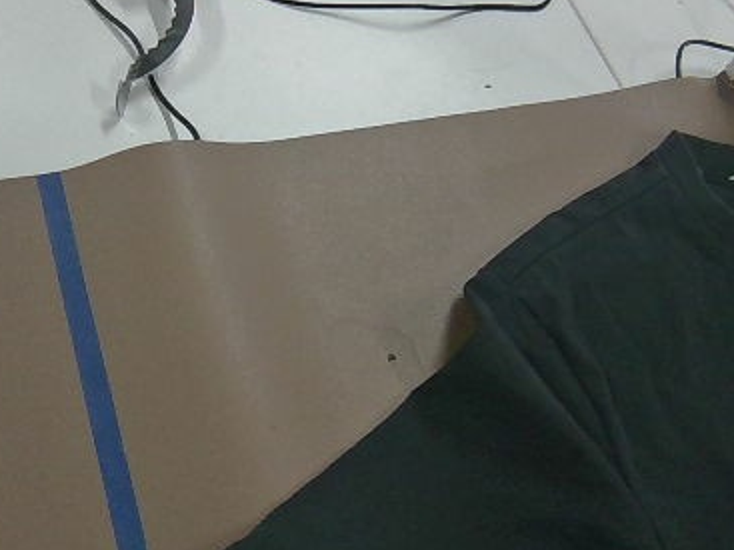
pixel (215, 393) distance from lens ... 364 mm
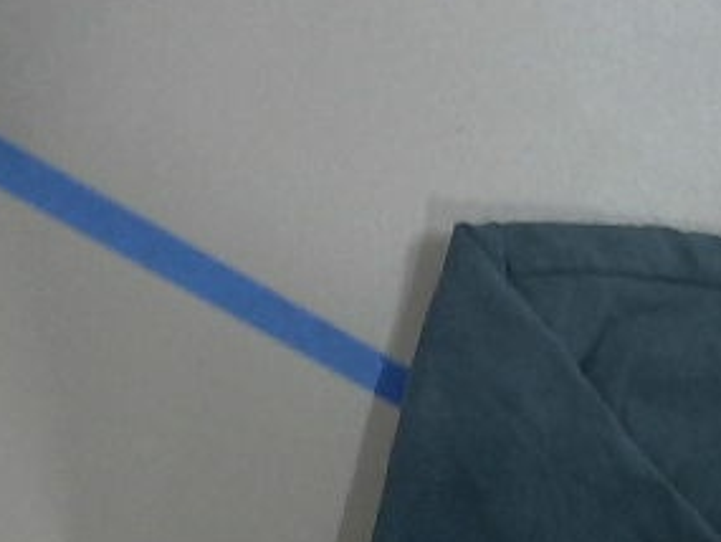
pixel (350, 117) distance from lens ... 294 mm
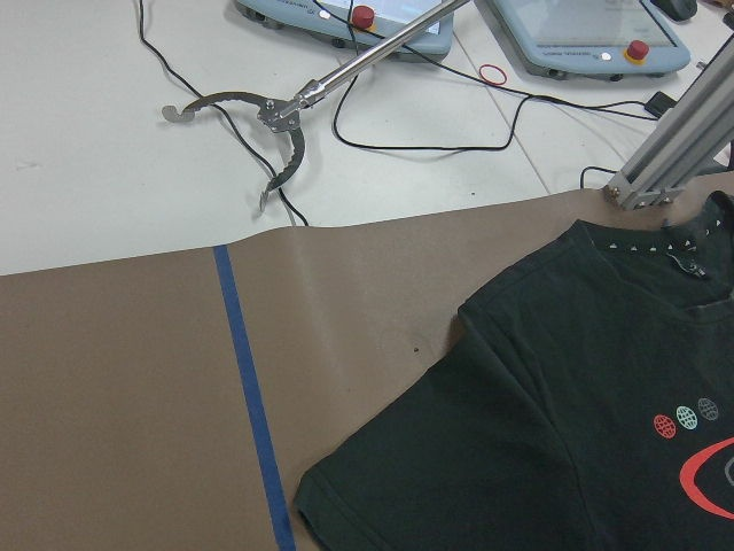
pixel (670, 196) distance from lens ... 508 mm
